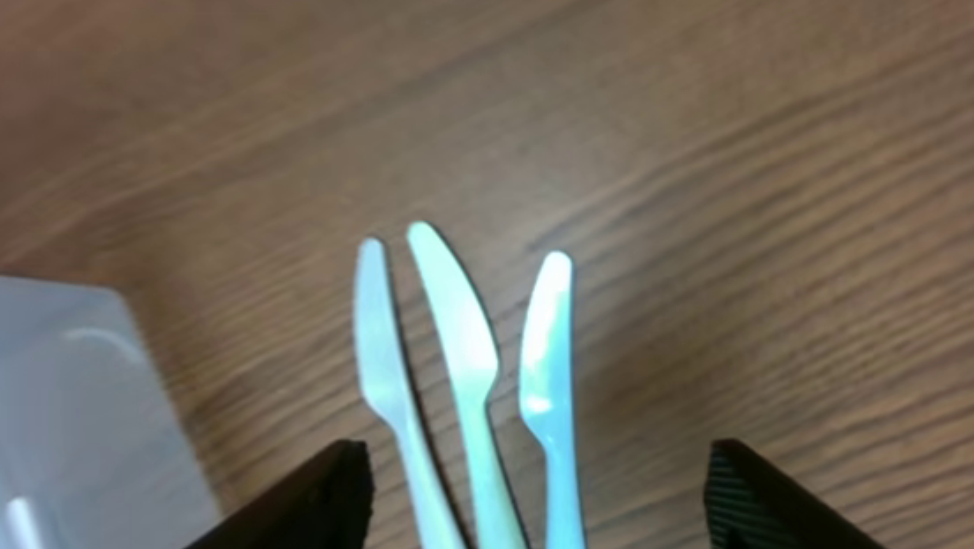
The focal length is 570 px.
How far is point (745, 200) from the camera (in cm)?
23.9
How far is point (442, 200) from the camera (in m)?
0.253
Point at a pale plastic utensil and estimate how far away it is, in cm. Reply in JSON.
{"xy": [383, 378], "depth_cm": 24.8}
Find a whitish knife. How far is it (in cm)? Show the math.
Pixel: (544, 352)
Opposite edges: (524, 415), (573, 412)
Size in pixels = sqrt((573 - 524)^2 + (415 - 412)^2) = 49 px
Physical size ≈ 2.1 cm
Depth = focal length * physical size / size in pixels = 570 * 2.1 / 49 = 24.4 cm
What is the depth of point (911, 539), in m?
0.222
